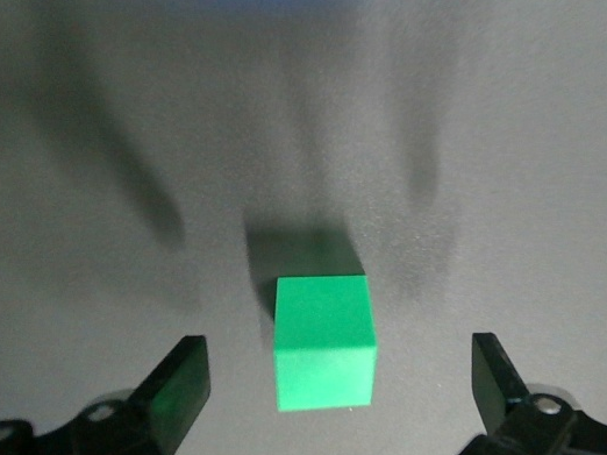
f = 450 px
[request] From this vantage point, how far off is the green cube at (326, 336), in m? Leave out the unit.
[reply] 0.153
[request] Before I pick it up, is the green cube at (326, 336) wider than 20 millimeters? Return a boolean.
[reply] True
